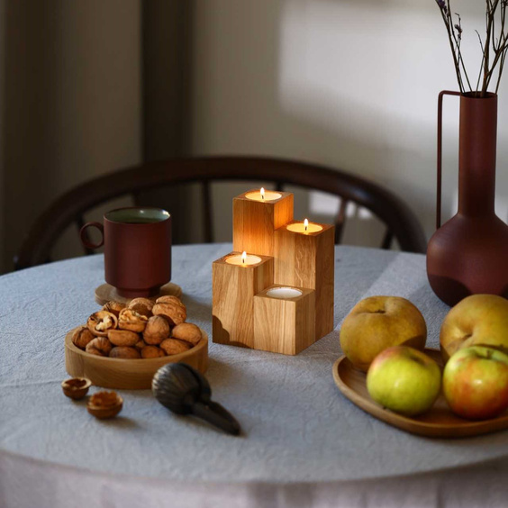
Q: How far off is the wooden coaster from whoever took this picture? Tell me briefly.
A: About 1.62 m from the camera.
Q: Tell me how far into the scene point x=2, y=421 sits, measured from the camera. Tell me briefly.
A: That's 1.31 m.
Q: Is the stepped oak candle holder less than 0.92 m away from where the picture was taken? (Y/N)
A: N
